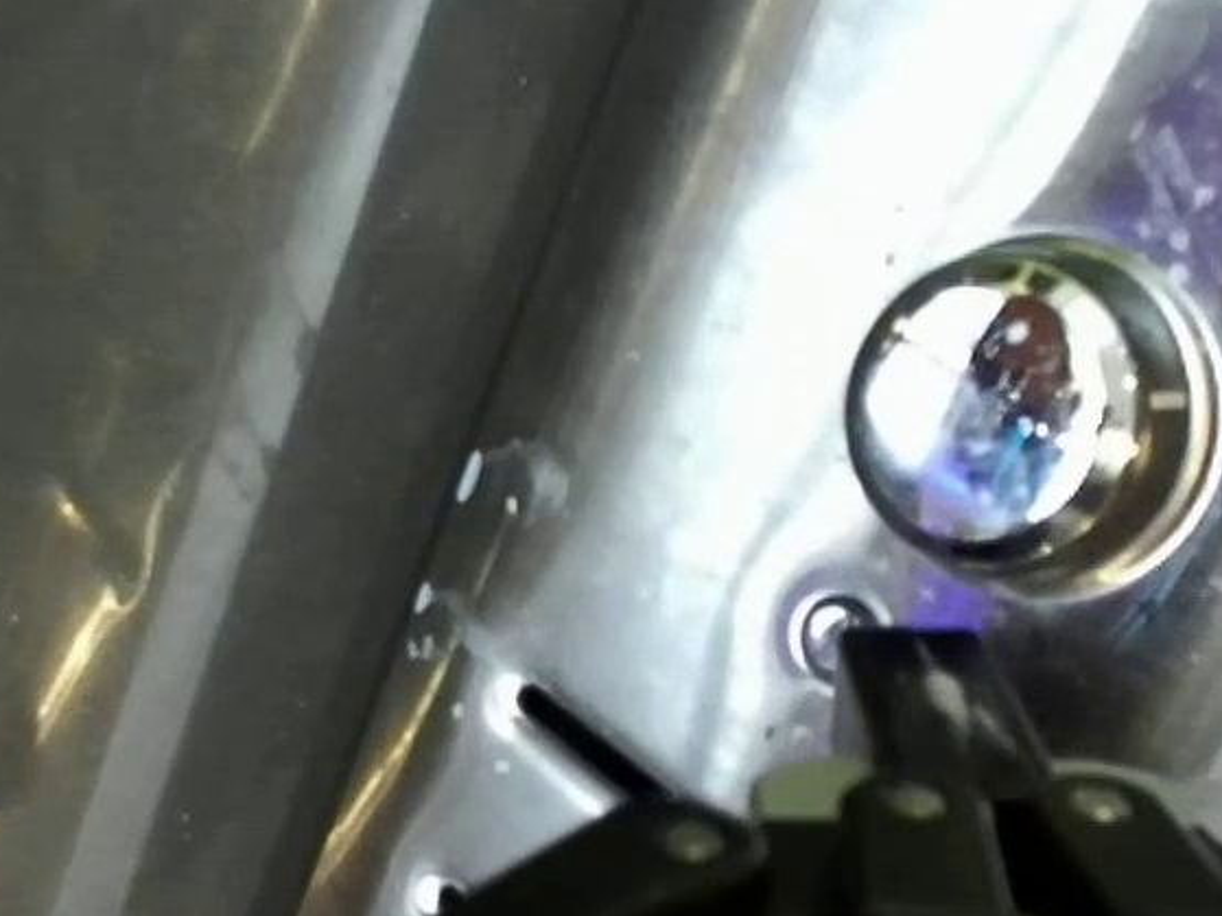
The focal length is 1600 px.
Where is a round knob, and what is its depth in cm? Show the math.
Position in the image: (1035, 436)
Edges: (854, 372), (1221, 443)
Apparent size = sqrt((1221 - 854)^2 + (443 - 372)^2) = 374 px
Actual size ≈ 3.9 cm
Depth = focal length * actual size / apparent size = 1600 * 3.9 / 374 = 16.7 cm
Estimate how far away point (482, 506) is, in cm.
23.2
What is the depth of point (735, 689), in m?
0.203
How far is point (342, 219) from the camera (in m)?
0.230
